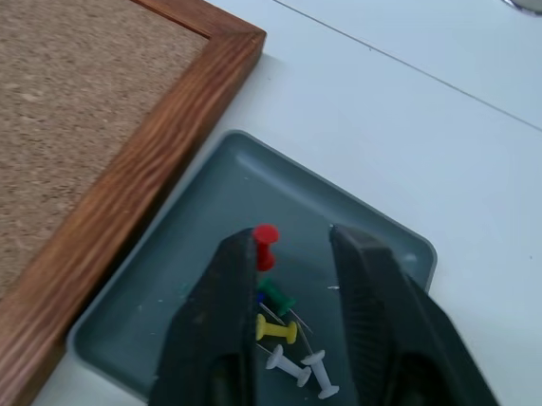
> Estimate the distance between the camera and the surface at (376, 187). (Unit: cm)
Its depth is about 17.0 cm.
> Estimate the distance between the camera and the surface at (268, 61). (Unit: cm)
Its depth is about 18.5 cm.
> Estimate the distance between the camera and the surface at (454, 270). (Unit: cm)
Its depth is about 15.9 cm.
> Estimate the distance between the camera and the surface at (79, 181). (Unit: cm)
Its depth is about 11.6 cm.
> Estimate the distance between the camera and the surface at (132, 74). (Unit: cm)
Its depth is about 13.9 cm.
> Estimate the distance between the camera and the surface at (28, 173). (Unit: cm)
Its depth is about 11.2 cm.
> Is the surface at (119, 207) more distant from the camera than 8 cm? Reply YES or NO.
YES
